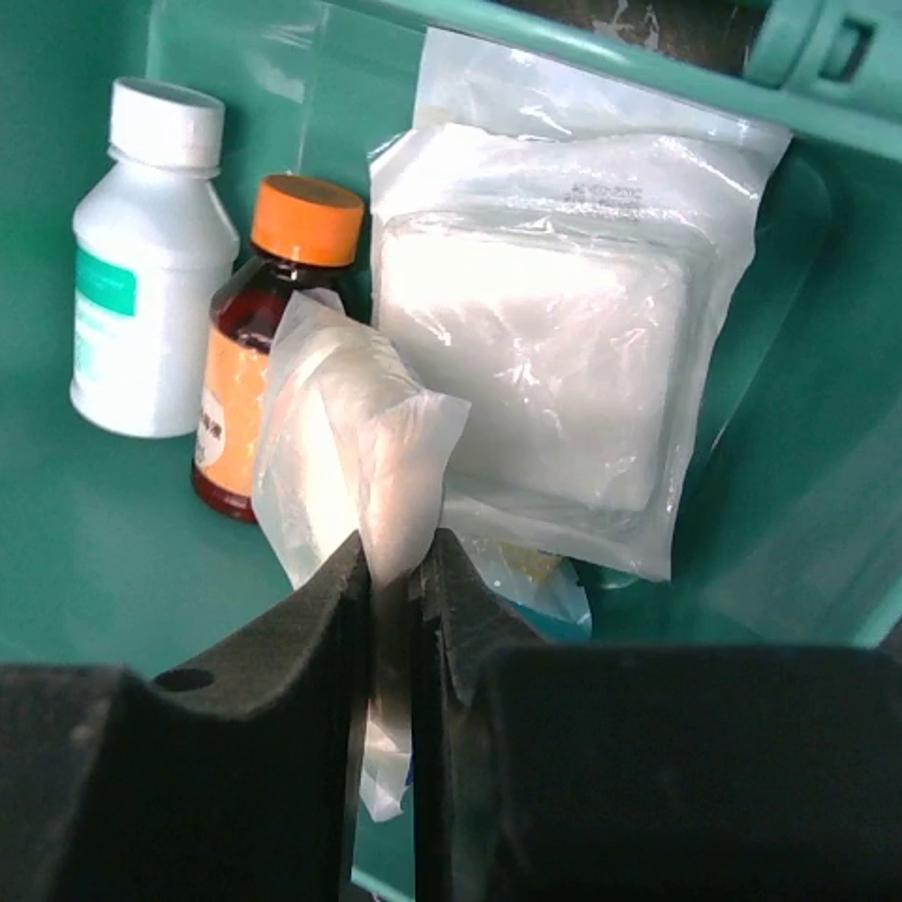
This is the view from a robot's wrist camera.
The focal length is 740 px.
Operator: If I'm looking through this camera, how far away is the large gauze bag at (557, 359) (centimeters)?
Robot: 16.6 cm or so.
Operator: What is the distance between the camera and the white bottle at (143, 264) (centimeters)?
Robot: That's 20.1 cm.
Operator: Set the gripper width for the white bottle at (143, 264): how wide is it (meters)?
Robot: About 0.042 m, judging by the image.
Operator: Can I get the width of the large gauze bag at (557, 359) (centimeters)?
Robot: I'd estimate 7.8 cm.
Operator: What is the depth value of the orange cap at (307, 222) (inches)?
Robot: Estimated at 7.5 in.
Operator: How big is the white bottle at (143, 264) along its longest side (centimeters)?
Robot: Best guess, 10.1 cm.
